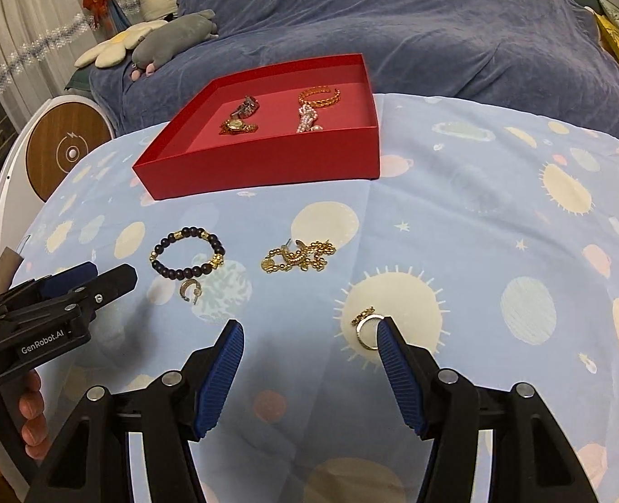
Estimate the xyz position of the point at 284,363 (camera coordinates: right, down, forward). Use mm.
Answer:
(-14, 64, 150)

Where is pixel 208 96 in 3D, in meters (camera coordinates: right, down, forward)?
(-0.154, -0.237, 0.361)

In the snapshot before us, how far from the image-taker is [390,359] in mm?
99

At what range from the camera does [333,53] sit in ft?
2.079

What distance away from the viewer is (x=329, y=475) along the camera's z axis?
0.353 ft

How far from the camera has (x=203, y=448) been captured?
12.3 centimetres

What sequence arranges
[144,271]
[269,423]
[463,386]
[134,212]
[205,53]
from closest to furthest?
[463,386] → [269,423] → [144,271] → [134,212] → [205,53]

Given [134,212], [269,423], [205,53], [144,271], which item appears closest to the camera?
[269,423]

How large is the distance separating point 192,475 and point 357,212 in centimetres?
19.3

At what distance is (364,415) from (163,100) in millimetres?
1128

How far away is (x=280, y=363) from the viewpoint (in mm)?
150

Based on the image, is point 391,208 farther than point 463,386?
Yes

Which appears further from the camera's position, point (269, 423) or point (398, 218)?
point (398, 218)

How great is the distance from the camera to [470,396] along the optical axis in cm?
6.3

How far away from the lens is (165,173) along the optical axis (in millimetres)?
237

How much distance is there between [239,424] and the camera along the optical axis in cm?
13.1

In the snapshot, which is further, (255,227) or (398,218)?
(255,227)

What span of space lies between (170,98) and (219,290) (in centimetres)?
98.4

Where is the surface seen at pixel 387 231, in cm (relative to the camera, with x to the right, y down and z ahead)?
(5.5, -1.4, 19.1)

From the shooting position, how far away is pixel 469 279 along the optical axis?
0.157 meters

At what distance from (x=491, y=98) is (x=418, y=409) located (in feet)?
2.742

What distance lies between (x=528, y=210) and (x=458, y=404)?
0.629 feet

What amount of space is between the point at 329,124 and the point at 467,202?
0.581 ft
